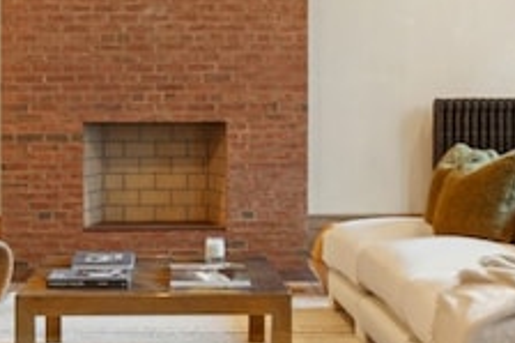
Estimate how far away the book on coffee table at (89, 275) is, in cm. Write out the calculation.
Endpoints: (46, 276), (133, 275)
True size ≈ 32.1 cm
Apparent size = √((133 − 46)² + (276 − 275)²) = 87 px
Focal length ≈ 1000 px
Depth = focal length × true size / apparent size = 1000 × 32.1 / 87 = 369.0 cm
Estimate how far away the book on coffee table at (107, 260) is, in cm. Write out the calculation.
Endpoints: (71, 258), (135, 259)
True size ≈ 25.9 cm
Apparent size = √((135 − 71)² + (259 − 258)²) = 64 px
Depth = focal length × true size / apparent size = 1000 × 25.9 / 64 = 404.7 cm
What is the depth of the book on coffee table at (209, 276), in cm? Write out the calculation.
Endpoints: (168, 278), (248, 276)
True size ≈ 30.7 cm
Apparent size = √((248 − 168)² + (278 − 276)²) = 80 px
Depth = focal length × true size / apparent size = 1000 × 30.7 / 80 = 383.8 cm
